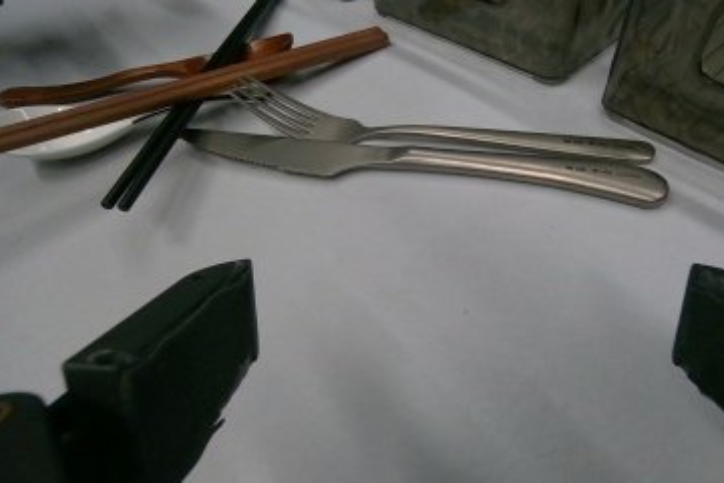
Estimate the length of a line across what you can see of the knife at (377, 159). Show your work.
Physical size ≈ 21.5 cm
Endpoints: (187, 142), (665, 187)
Apparent size = √((665 − 187)² + (187 − 142)²) = 480 px
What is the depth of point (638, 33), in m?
0.171
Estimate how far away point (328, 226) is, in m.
0.177
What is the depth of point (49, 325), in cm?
16.2
